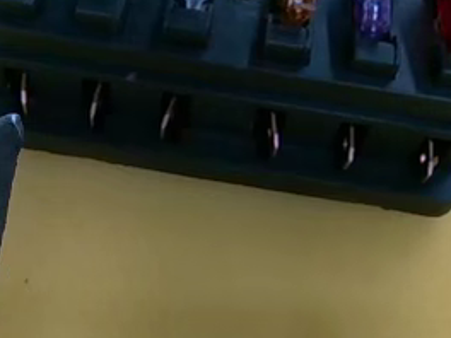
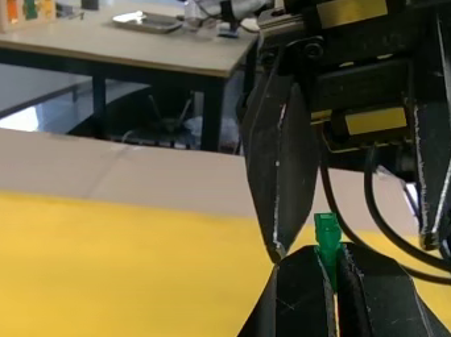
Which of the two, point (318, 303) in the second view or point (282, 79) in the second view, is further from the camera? point (282, 79) in the second view
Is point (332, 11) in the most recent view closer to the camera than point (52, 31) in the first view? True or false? false
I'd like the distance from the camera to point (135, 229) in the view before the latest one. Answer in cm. 12.8 centimeters
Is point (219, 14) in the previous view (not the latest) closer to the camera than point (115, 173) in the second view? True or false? true
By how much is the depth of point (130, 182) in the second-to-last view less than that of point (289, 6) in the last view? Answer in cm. 2.5 centimeters
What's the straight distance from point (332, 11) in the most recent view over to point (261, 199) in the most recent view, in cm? 6.3 centimeters
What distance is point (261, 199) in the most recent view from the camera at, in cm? 13.1 centimeters
